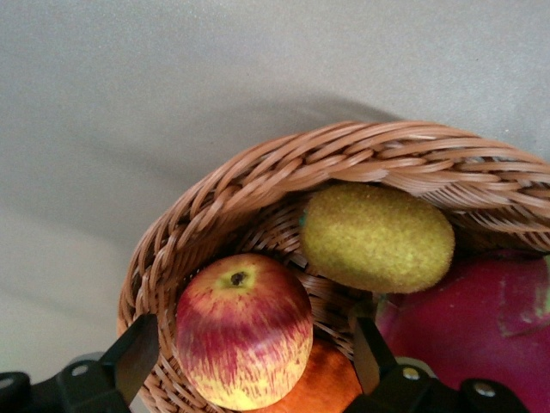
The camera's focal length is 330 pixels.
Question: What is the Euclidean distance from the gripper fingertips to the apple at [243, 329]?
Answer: 2.5 cm.

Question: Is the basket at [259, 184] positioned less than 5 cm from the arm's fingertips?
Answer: No.

